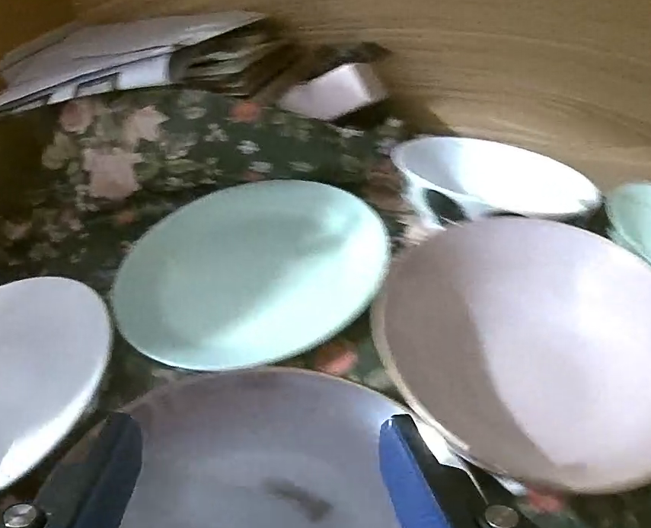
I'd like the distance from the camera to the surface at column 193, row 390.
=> 19.8 centimeters
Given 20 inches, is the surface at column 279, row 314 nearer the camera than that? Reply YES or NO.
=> YES
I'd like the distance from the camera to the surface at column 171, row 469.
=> 18.6 centimeters
